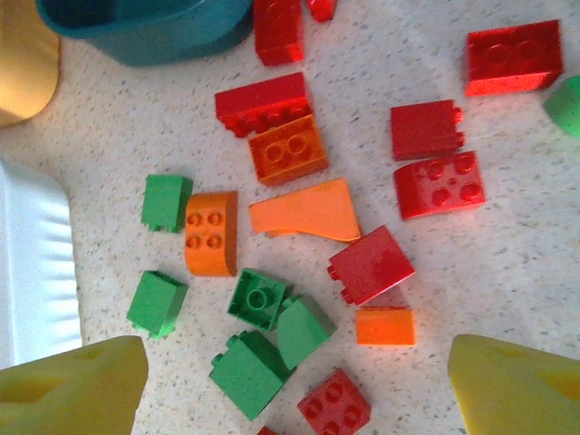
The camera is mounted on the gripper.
From the wrist cam's point of view, where is the red lego at (518, 58) relative to the gripper's aim, horizontally and vertically?
5.0 in to the right, 2.6 in up
To center the gripper on the white tray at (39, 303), go left or right?
left
Estimate the straight-line distance from the gripper tips to the orange brick at (385, 325).
4.5 in
How far is the red lego at (518, 58) from me, looking through this camera?
7.9 in
would 3 in of forward travel leave the gripper short of the white tray
True or false?
true
